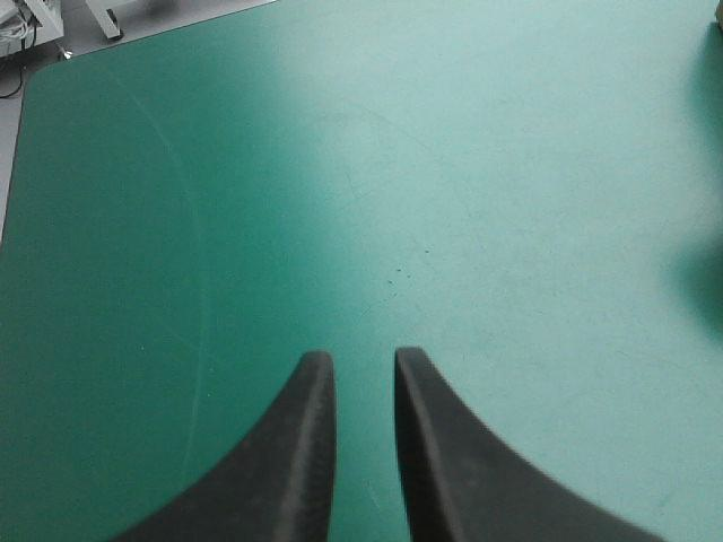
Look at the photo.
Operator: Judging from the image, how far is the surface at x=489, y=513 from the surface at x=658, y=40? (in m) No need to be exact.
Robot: About 0.66 m, straight-line.
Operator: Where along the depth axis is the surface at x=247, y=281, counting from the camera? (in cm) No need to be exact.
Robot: About 50 cm from the camera.
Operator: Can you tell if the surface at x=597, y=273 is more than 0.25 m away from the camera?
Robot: yes
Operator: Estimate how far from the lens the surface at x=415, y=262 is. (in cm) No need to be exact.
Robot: Roughly 49 cm from the viewpoint.
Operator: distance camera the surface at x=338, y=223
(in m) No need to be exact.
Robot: I'd estimate 0.52 m.
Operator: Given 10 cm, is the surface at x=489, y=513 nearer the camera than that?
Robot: yes
